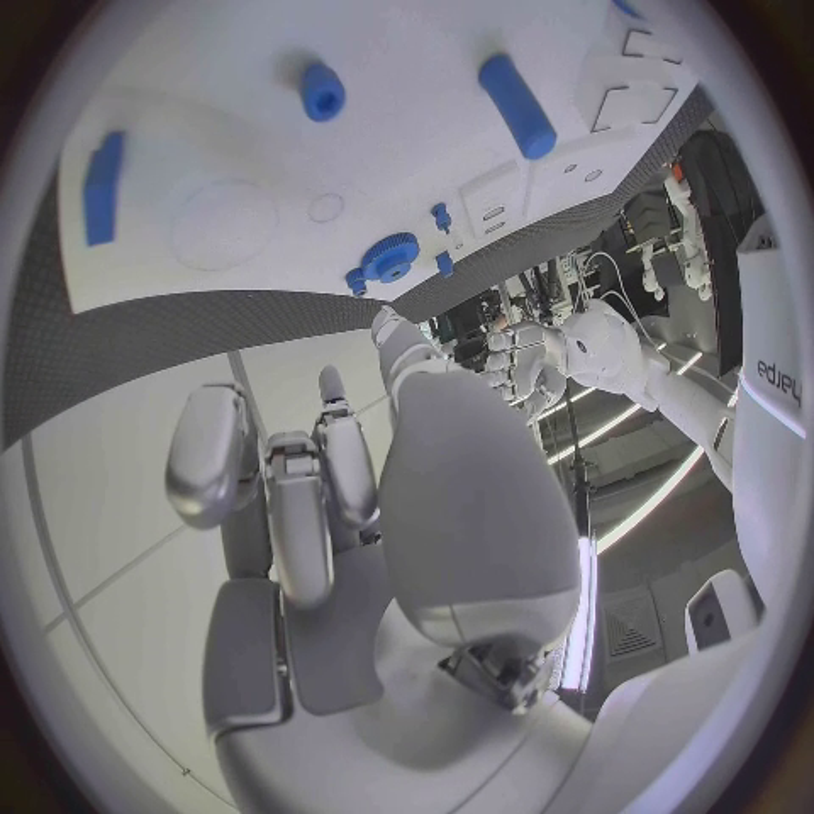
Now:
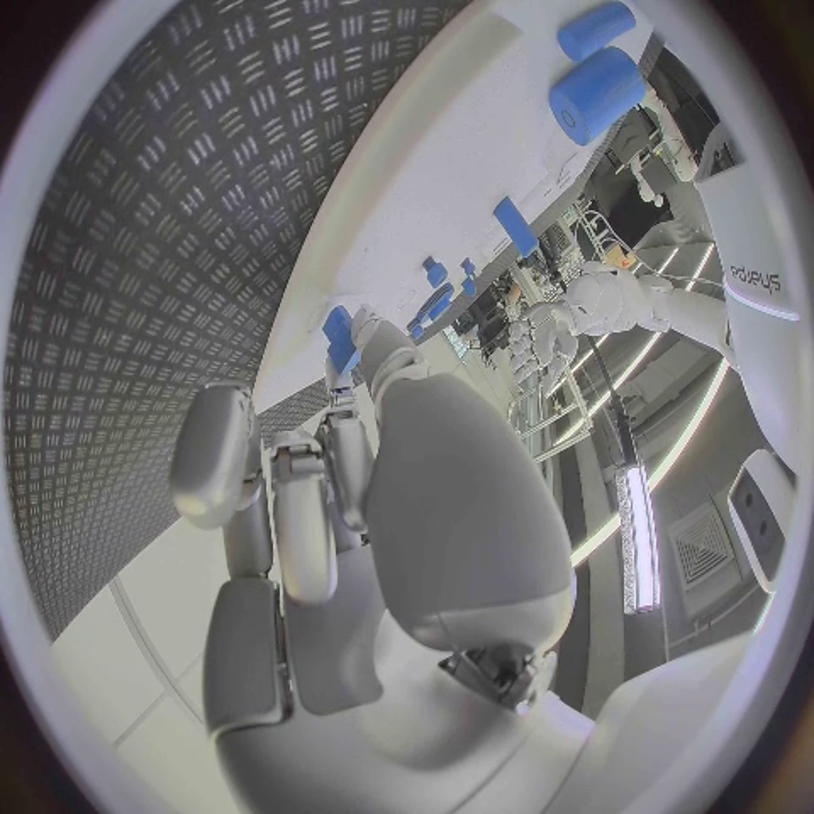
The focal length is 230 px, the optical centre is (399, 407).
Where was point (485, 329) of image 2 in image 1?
[463, 347]
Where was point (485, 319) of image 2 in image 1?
[465, 337]
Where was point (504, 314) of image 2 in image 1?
[485, 339]
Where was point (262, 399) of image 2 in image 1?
[92, 281]
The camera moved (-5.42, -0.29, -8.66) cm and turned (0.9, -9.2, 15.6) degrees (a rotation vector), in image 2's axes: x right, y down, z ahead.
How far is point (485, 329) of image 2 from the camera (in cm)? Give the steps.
Match in image 1: (463, 347)
Lens distortion: too large to triangulate
Depth ≈ 210.4 cm
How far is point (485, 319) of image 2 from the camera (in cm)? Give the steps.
Match in image 1: (465, 337)
Lens distortion: too large to triangulate
Depth ≈ 201.0 cm
